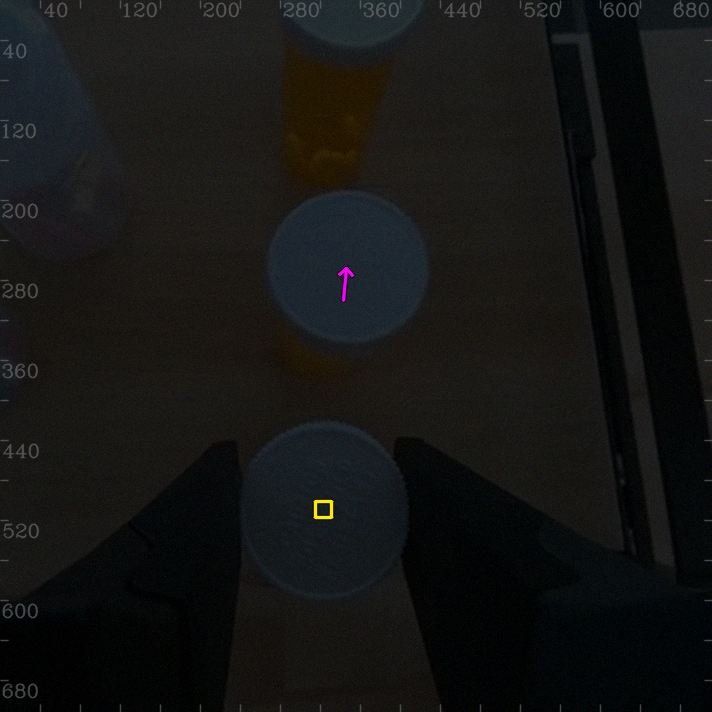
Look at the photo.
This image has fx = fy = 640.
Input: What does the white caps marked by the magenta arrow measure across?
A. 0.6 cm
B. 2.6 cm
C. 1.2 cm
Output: B
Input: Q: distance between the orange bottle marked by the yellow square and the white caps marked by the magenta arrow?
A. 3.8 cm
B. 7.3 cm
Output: A
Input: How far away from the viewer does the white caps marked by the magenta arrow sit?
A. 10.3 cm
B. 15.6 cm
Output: A
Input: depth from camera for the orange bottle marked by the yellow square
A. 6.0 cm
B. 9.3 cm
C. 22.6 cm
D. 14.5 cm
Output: B
